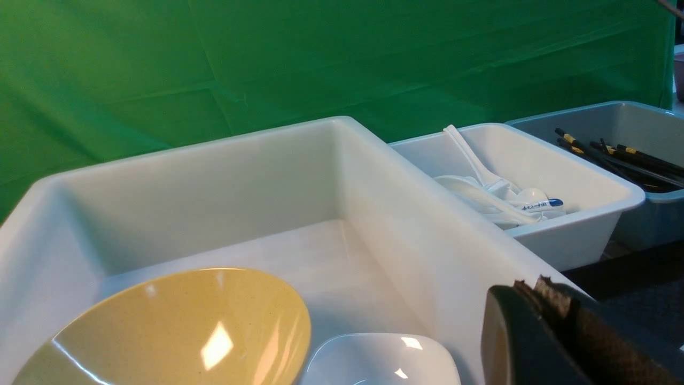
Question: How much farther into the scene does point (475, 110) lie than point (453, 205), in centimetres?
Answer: About 33.3 cm.

